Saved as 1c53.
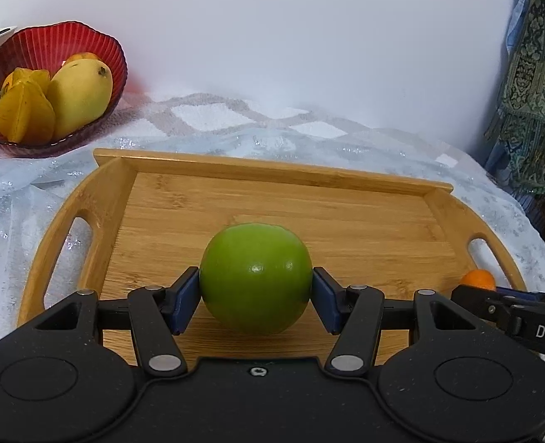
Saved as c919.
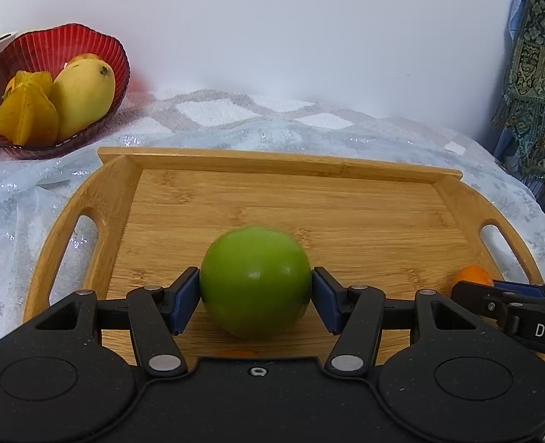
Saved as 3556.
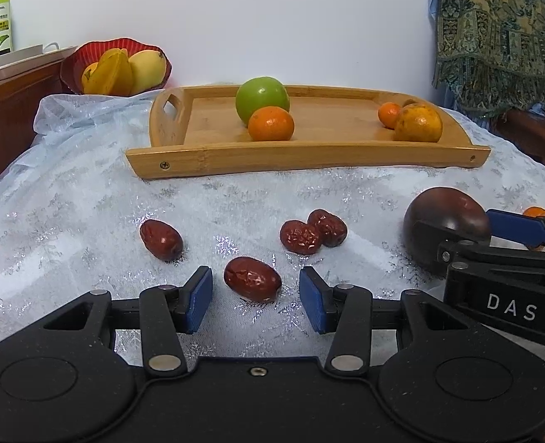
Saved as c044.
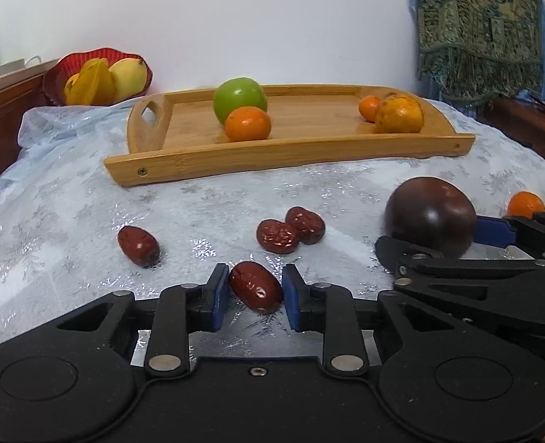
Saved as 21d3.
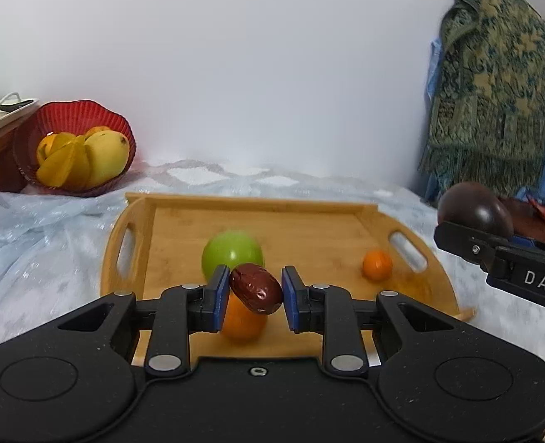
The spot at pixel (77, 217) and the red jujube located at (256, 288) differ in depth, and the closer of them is the red jujube located at (256, 288).
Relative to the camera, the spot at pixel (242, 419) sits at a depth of 48 millimeters.
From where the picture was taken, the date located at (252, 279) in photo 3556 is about 159 millimeters away.
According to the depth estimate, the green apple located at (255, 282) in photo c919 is 126 millimeters from the camera.
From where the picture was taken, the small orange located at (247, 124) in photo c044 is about 260 millimeters away.
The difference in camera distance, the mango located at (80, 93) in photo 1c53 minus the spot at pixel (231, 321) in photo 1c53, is 124 millimeters.
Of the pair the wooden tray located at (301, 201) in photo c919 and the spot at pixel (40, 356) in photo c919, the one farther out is the wooden tray located at (301, 201) in photo c919.
